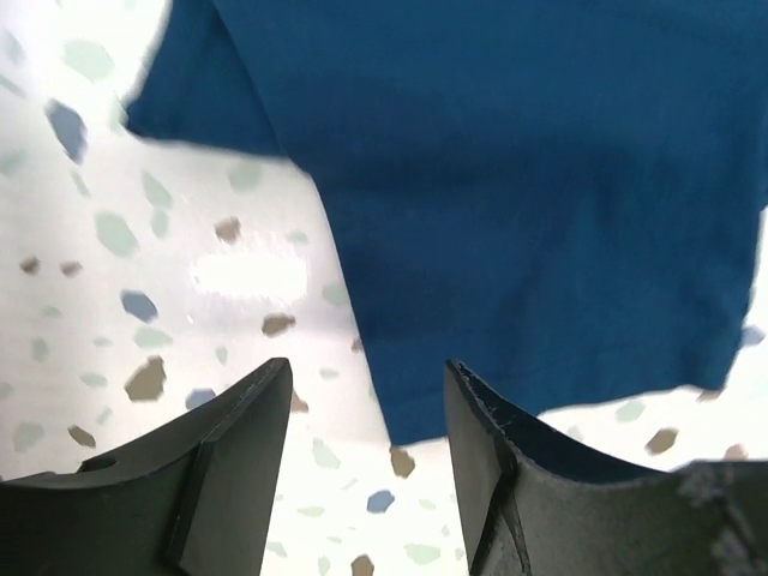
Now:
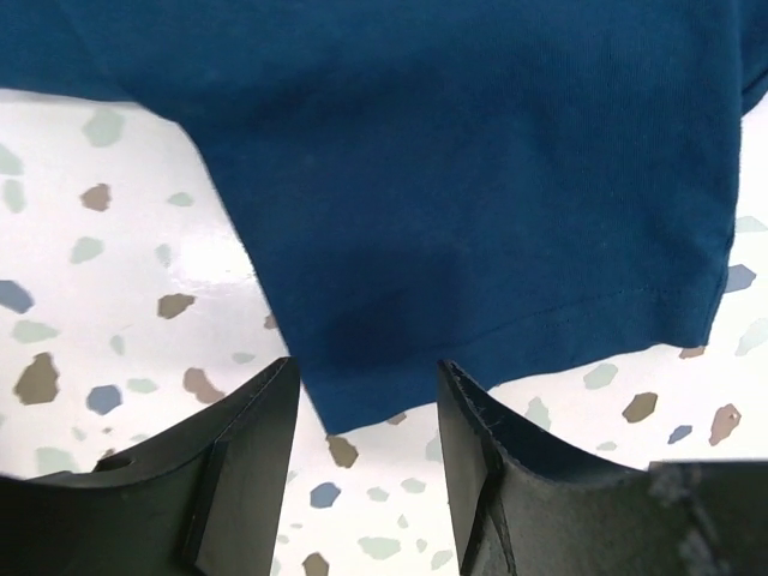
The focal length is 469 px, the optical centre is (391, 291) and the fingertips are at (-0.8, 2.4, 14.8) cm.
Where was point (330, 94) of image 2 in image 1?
[441, 168]
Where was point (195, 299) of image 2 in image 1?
[295, 319]
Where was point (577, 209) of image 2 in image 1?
[625, 271]
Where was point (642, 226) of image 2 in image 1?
[677, 288]
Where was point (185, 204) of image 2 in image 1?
[301, 242]
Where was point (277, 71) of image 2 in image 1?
[405, 149]
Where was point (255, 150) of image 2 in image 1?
[368, 204]
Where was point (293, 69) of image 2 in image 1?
[417, 149]
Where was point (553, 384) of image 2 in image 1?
[590, 415]
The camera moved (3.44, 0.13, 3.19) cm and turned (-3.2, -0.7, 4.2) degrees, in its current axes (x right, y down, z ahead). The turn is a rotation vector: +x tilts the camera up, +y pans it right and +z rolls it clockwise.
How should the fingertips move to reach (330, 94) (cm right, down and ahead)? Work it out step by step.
Match in image 1: (441, 168)
Lens distortion: small
Without the rotation = (441, 168) rotated by (3.2, 0.7, -4.2) degrees = (437, 136)
Disparity in x = 437 - 330 = 107 px
Pixels from centre = 437 - 391 = 46 px
Depth = (focal length * move right - pixels from centre * move ahead) / disparity = (469 * 3.44 - 46 * 3.19) / 107 = (1613.36 - 146.74) / 107 = 1466.62 / 107 = 13.7 cm
Right of the camera = (x - centre x) * depth / focal length = (330 - 391) * 13.7 / 469 = -1.8 cm
Down from the camera = (y - centre y) * depth / focal length = (94 - 291) * 13.7 / 469 = -5.8 cm
Offset = (right, down, depth) - fingertips = (-1.8, -5.8, 13.7) - (-0.8, 2.4, 14.8) = (-1.0, -8.2, -1.1) cm
Between the fingers? no
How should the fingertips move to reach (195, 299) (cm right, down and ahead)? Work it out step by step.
Match in image 1: (295, 319)
Lens distortion: small
Without the rotation = (295, 319) rotated by (3.2, 0.7, -4.2) degrees = (302, 299)
Disparity in x = 302 - 195 = 107 px
Pixels from centre = 302 - 391 = -89 px
Depth = (focal length * move right - pixels from centre * move ahead) / disparity = (469 * 3.44 - (-89) * 3.19) / 107 = (1613.36 - (-283.91)) / 107 = 1897.27 / 107 = 17.7 cm
Right of the camera = (x - centre x) * depth / focal length = (195 - 391) * 17.7 / 469 = -7.4 cm
Down from the camera = (y - centre y) * depth / focal length = (299 - 291) * 17.7 / 469 = 0.3 cm
Offset = (right, down, depth) - fingertips = (-7.4, 0.3, 17.7) - (-0.8, 2.4, 14.8) = (-6.6, -2.1, 2.9) cm
Between the fingers? no
